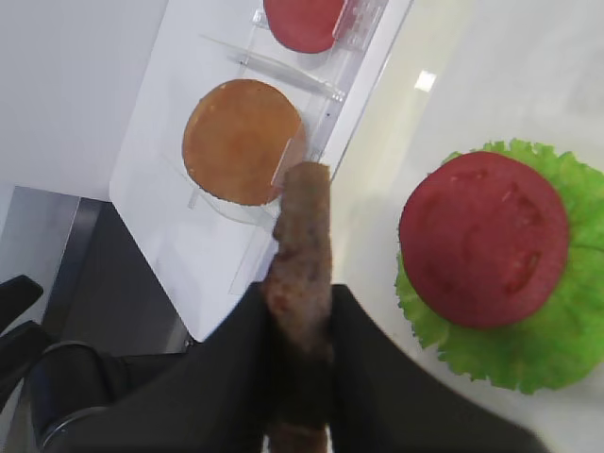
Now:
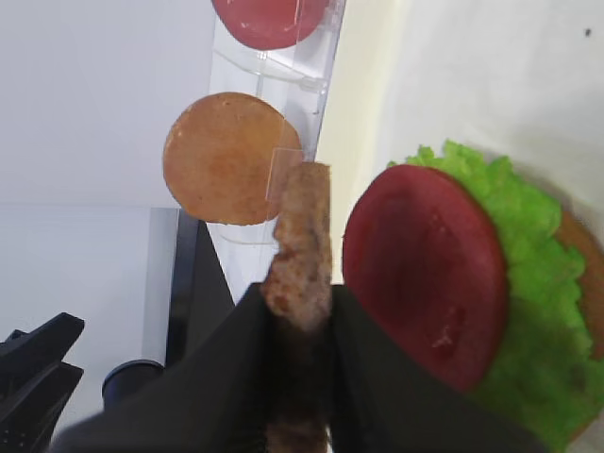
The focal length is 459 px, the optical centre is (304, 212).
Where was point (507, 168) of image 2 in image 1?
[571, 159]
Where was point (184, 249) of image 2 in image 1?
[77, 243]
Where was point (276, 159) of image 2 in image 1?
[288, 149]
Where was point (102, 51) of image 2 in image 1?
[35, 15]
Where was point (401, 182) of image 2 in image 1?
[478, 164]
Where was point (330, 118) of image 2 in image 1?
[368, 117]
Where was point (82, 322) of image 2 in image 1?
[41, 289]
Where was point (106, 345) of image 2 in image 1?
out of view
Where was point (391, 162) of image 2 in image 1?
[455, 153]
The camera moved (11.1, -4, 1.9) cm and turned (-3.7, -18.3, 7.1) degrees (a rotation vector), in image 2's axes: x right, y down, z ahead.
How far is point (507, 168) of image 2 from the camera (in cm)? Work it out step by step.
Same point in image 1: (571, 159)
Lens distortion: small
Without the rotation = (571, 159) rotated by (3.7, 18.3, -7.1) degrees = (814, 53)
Disparity in x = 814 − 507 = 307 px
Pixels from centre = 814 − 304 = 510 px
Depth = (focal length × move right − pixels from centre × move ahead) ÷ disparity = (459 × 11.1 − 510 × 1.9) ÷ 307 = (5094.9 − 969) ÷ 307 = 4125.9 ÷ 307 = 13.4 cm
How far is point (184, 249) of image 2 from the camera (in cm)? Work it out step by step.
Same point in image 1: (77, 243)
Lens distortion: small
Without the rotation = (77, 243) rotated by (3.7, 18.3, -7.1) degrees = (243, 228)
Disparity in x = 243 − 184 = 59 px
Pixels from centre = 243 − 304 = -61 px
Depth = (focal length × move right − pixels from centre × move ahead) ÷ disparity = (459 × 11.1 − (-61) × 1.9) ÷ 59 = (5094.9 − (-115.9)) ÷ 59 = 5210.8 ÷ 59 = 88.3 cm
